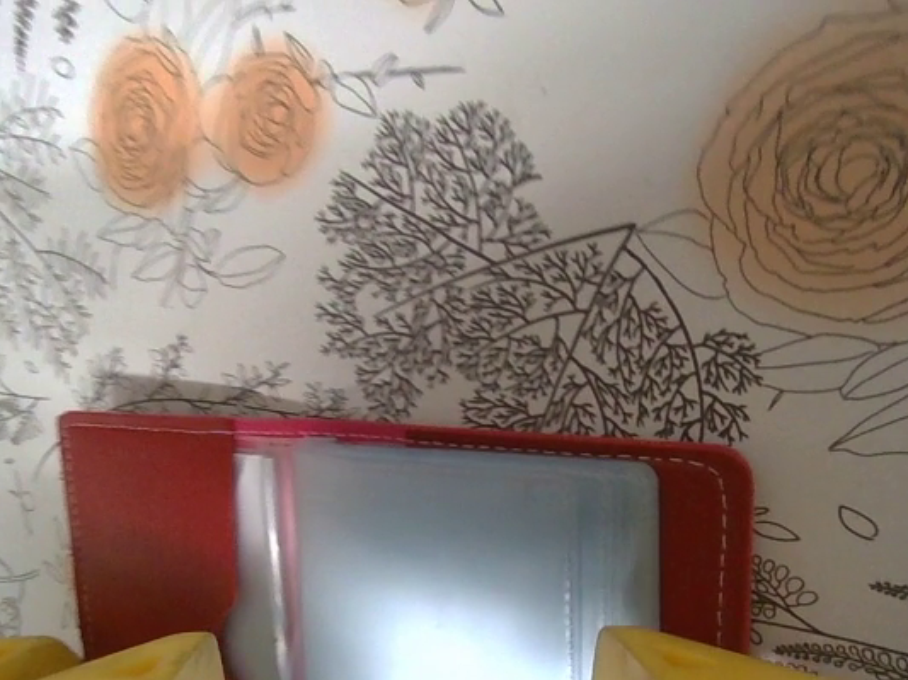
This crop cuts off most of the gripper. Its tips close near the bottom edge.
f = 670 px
The approach-axis offset between the TCP and the red card holder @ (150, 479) is 0.065 metres.
Measured left/right from the fingertips, the red card holder sits 0.059 metres left.
